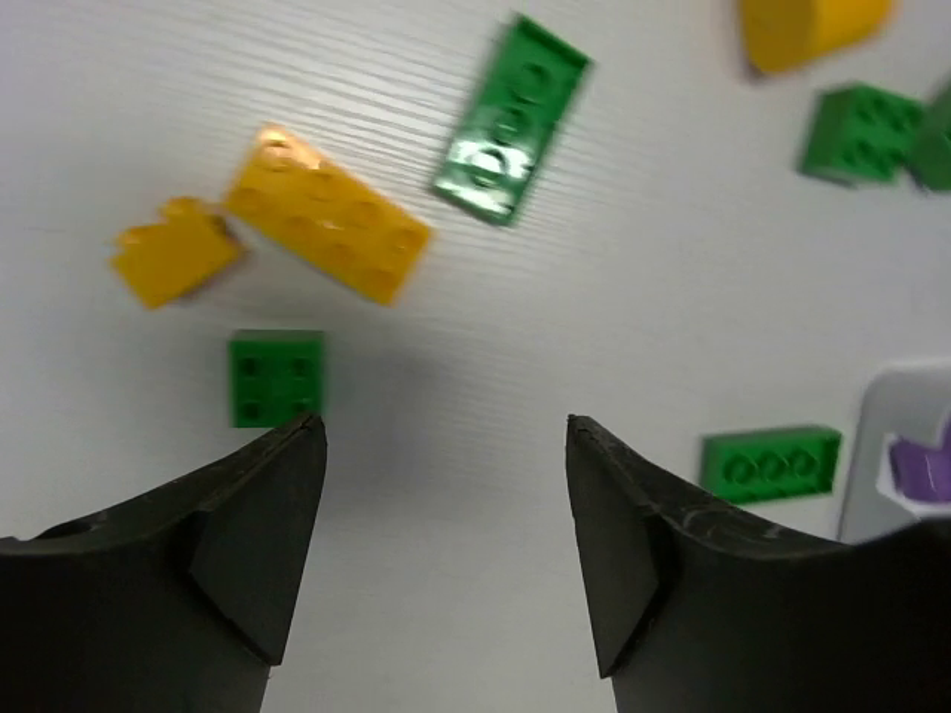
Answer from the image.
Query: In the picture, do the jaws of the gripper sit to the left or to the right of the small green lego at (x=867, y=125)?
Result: left
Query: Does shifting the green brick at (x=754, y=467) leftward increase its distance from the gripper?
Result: nope
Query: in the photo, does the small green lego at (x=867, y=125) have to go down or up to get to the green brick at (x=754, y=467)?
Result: down
